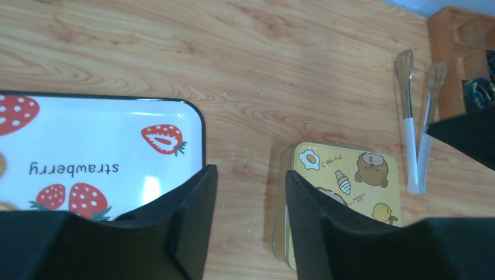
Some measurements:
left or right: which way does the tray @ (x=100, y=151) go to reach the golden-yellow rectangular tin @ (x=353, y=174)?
right
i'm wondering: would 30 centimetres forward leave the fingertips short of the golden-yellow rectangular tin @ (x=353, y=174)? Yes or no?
no
